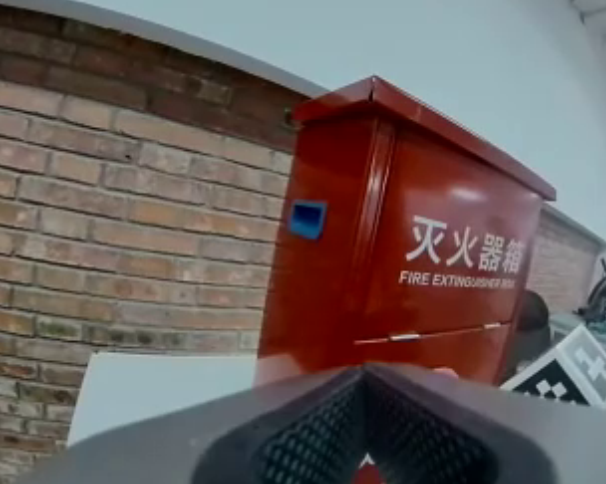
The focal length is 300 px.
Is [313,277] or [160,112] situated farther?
[160,112]

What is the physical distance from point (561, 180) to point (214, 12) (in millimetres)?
1686

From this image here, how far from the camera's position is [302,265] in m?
0.322

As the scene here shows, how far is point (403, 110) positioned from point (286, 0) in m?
0.534

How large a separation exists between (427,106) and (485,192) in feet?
0.426

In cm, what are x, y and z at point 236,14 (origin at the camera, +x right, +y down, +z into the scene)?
(-15.0, -44.6, 51.5)

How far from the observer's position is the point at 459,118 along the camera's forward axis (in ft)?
2.663

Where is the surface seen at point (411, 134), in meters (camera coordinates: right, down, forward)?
(0.094, -0.095, 0.243)

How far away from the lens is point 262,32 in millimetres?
543

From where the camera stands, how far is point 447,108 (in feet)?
2.570

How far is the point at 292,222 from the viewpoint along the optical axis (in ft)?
1.147

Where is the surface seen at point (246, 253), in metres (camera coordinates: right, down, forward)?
(-0.139, 0.030, 0.749)

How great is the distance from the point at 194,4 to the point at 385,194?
21.75 inches

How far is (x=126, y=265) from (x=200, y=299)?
0.183 metres

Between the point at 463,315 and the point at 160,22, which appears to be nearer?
the point at 463,315

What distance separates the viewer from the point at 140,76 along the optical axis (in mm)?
575

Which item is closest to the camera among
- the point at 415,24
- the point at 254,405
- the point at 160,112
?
the point at 254,405

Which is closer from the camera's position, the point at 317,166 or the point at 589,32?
the point at 317,166

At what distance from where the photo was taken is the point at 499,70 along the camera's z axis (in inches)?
33.93

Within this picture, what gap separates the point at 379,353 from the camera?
272 mm

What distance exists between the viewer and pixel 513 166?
0.297 m

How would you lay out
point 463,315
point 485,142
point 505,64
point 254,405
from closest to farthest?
point 254,405
point 485,142
point 463,315
point 505,64

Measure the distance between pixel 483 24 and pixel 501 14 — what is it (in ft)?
0.567
